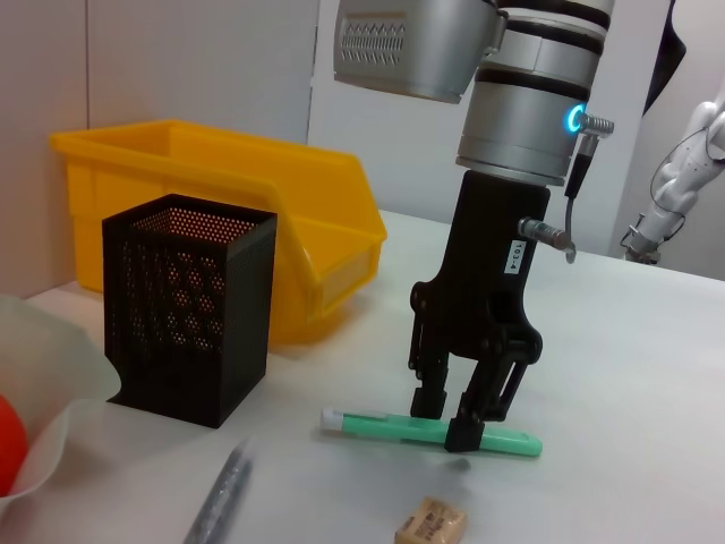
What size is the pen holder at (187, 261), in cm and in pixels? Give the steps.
Real span ~ 13.2 cm
Edges: (175, 418), (191, 198)
Span in pixels = sqrt((191 - 175)**2 + (418 - 198)**2) = 221 px
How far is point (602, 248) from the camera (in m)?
0.85
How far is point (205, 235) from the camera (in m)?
0.43
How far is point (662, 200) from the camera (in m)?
1.88
